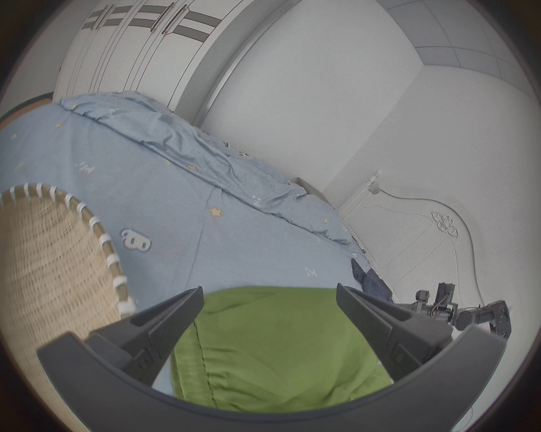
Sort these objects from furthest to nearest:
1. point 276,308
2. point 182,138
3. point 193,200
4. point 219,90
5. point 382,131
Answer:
point 382,131, point 219,90, point 182,138, point 193,200, point 276,308

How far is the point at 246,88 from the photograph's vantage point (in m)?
1.029

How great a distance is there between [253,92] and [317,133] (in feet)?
2.413

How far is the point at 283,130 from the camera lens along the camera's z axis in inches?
51.18

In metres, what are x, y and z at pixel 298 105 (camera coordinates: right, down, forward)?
(0.268, -1.053, 1.173)

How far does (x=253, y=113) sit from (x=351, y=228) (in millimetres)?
1350

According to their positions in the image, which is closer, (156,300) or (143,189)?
(156,300)

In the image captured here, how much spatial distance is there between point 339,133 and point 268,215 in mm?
1453

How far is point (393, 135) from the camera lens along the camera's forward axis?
107.1cm

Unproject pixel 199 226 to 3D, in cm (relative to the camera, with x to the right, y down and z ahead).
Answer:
(-14.2, 2.0, 27.6)

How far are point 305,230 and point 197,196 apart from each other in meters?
0.425

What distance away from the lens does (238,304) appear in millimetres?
194

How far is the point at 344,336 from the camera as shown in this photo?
0.785 feet

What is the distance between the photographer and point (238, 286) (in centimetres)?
23.3

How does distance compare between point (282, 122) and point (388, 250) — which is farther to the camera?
point (282, 122)

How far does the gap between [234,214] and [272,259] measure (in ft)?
0.500

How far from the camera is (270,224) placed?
0.460 metres

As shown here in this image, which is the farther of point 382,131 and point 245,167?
point 382,131

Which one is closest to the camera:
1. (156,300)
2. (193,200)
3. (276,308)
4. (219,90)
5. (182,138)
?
(156,300)

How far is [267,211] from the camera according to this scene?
1.627 feet

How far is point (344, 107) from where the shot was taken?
1.194 metres

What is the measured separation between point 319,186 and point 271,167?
116.7 cm

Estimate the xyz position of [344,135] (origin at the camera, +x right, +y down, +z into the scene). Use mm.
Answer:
(810, -886, 1377)
